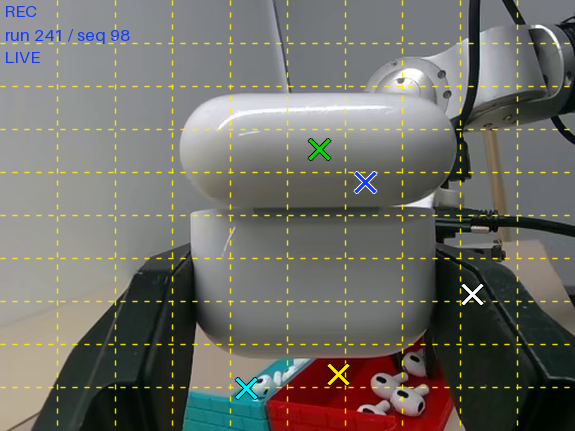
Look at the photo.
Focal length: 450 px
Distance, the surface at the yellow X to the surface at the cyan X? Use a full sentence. The surface at the yellow X and the surface at the cyan X sit about 0.067 m from each other.
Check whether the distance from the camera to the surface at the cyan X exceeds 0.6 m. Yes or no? No
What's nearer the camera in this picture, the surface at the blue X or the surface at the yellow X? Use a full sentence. In this photo, of the surface at the blue X and the surface at the yellow X, the one closer to the camera is the surface at the blue X.
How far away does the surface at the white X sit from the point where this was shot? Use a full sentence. Along the camera's viewing axis, the surface at the white X is 0.076 m out.
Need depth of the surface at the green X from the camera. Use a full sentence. The distance between the lens and the surface at the green X is 0.075 m.
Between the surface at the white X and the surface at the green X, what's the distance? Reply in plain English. Straight-line distance, the surface at the white X to the surface at the green X: 0.035 m.
